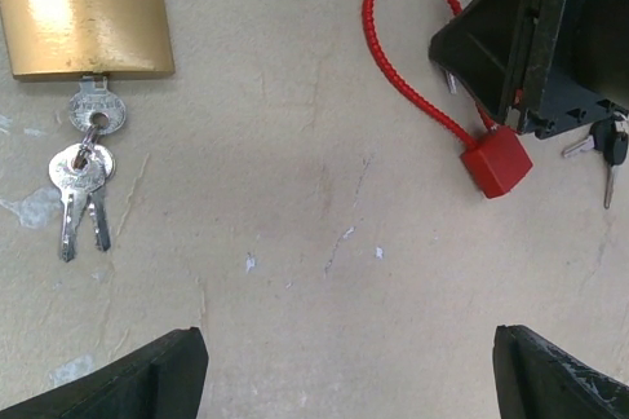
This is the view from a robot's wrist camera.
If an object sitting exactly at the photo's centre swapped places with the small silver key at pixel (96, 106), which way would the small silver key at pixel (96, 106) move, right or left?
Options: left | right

right

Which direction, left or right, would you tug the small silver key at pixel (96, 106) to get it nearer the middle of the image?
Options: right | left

right

